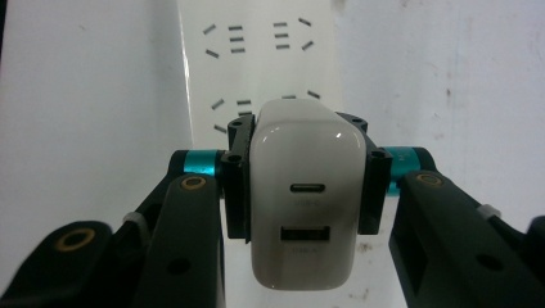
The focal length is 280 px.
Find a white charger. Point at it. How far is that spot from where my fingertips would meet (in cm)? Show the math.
Where the fingertips would meet: pixel (294, 170), depth ≈ 11.2 cm
White charger: pixel (305, 198), depth ≈ 8.5 cm
Ahead = object depth − fingertip depth = 8.5 − 11.2 = -2.7 cm
Right of the fingertips ≈ 0.1 cm
Down from the fingertips ≈ 0.7 cm
Distance = √(ahead² + right² + down²) = √((-2.7)² + 0.1² + 0.7²) = 2.8 cm
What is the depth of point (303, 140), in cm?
8.1
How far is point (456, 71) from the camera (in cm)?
19.8
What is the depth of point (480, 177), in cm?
19.8
